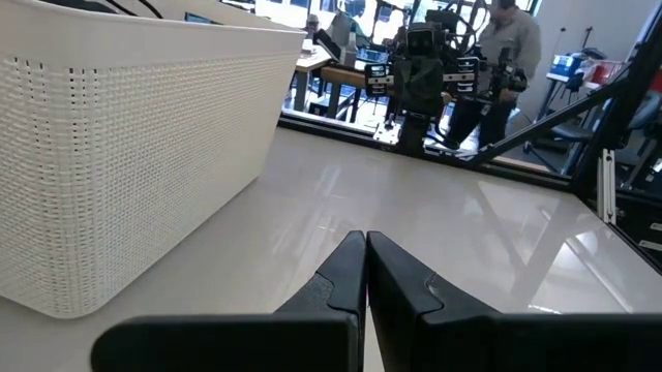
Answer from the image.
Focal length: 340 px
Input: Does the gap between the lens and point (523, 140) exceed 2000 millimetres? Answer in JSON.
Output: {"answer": false}
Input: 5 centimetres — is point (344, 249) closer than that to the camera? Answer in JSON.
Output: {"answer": false}
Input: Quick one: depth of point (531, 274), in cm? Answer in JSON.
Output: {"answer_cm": 40.7}
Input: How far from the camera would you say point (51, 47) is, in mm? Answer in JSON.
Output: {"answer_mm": 151}
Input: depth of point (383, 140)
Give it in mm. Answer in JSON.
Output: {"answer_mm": 736}
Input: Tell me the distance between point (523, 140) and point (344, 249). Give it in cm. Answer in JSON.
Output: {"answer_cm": 70.7}
